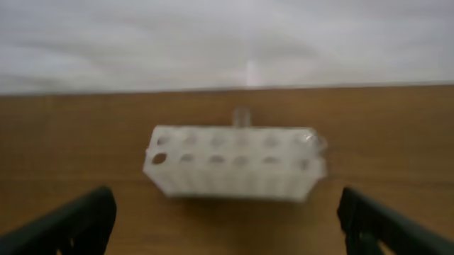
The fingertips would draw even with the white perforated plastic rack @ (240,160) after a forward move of 11.3cm.
